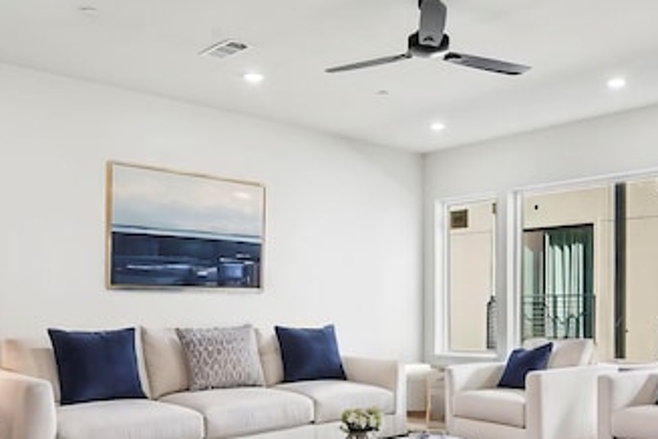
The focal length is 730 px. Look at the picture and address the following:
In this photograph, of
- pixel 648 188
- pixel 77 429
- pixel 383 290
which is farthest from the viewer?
pixel 383 290

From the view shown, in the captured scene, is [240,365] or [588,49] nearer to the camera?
[588,49]

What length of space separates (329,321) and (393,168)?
174 centimetres

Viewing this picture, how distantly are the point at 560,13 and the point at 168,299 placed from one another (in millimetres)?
3543

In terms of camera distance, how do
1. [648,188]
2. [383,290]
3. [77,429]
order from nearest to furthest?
[77,429] → [648,188] → [383,290]

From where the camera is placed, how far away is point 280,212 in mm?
6472

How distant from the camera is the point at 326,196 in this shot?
22.4 ft

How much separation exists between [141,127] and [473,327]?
12.0 feet

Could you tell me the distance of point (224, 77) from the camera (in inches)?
211

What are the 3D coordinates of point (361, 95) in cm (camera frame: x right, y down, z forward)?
(26, -93, 566)

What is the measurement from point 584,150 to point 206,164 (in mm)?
3163

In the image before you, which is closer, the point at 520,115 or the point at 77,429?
the point at 77,429

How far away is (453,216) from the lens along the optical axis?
24.8 ft

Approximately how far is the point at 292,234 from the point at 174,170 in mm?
1189

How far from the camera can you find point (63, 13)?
14.2 ft

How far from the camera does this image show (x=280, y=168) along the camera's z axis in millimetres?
6528

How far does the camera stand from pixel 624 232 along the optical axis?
6.15 m

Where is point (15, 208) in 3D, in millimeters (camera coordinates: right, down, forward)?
(-2045, -50, 5212)

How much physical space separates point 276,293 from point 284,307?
0.15 metres

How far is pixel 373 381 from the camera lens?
5.54 m

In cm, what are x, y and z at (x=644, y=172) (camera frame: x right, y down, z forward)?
(255, -39, 563)

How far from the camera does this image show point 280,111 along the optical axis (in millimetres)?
6221
